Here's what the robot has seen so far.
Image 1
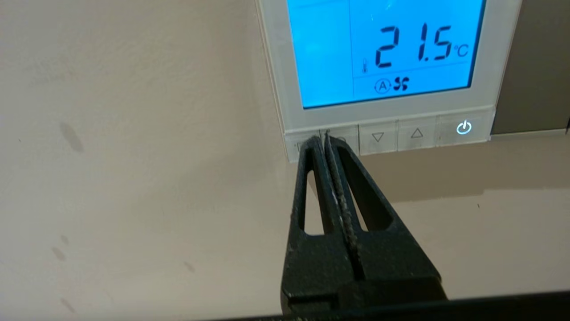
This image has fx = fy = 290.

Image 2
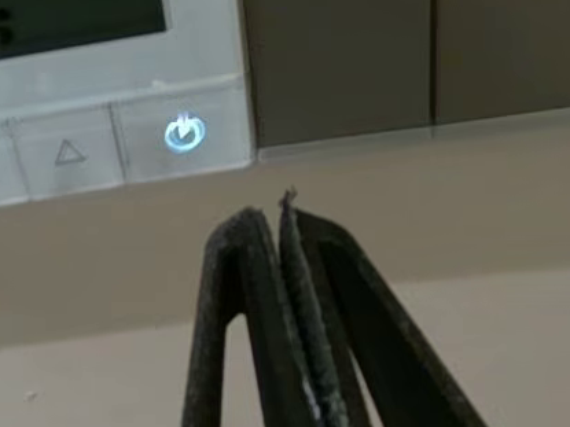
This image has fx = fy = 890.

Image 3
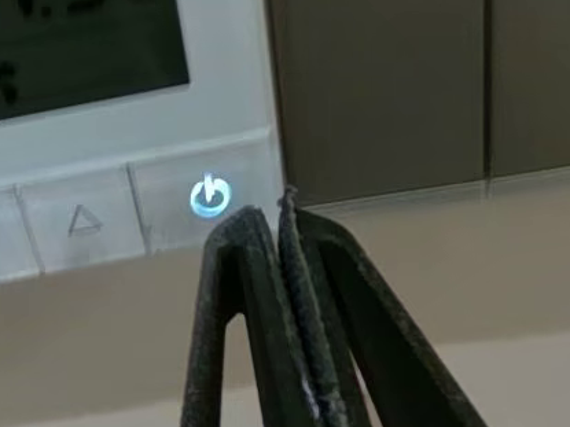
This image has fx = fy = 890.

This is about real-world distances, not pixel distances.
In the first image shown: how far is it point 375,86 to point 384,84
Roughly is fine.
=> 3 millimetres
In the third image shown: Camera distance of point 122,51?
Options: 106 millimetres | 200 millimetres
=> 106 millimetres
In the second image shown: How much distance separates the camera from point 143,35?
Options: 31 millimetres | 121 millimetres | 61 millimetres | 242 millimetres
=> 121 millimetres
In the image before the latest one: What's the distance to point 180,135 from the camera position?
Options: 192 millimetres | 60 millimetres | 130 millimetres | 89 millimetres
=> 130 millimetres
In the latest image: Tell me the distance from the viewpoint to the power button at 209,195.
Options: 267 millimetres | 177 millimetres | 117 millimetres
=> 117 millimetres
